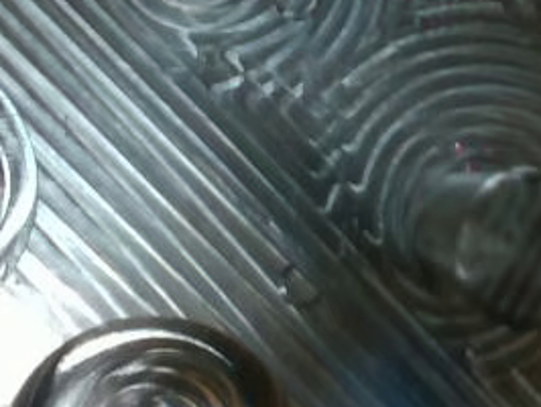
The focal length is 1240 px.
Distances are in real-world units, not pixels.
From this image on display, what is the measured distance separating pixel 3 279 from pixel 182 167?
0.094ft

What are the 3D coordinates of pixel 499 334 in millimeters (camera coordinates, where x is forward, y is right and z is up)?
(171, 32, -18)

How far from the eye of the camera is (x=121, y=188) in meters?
0.171

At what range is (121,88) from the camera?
171 millimetres

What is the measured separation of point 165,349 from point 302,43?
0.046m

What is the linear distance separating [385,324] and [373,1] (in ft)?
0.147

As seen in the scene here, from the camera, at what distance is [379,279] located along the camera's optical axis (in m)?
0.171

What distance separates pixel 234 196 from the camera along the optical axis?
6.74 inches

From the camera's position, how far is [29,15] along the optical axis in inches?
6.72

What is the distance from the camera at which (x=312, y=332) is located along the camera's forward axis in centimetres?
17.2

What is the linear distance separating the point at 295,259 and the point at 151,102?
0.095ft

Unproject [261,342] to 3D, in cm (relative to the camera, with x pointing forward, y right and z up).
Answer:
(17.2, -0.1, -1.9)

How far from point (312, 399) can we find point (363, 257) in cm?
2.1

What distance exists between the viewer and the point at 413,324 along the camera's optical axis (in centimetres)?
17.1

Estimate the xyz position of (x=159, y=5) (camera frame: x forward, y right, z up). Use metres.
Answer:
(0.170, -0.015, 0.027)

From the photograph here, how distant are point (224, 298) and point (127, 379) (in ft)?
0.060

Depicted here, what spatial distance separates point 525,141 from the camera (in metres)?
0.169

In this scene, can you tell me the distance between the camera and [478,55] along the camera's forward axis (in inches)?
6.67
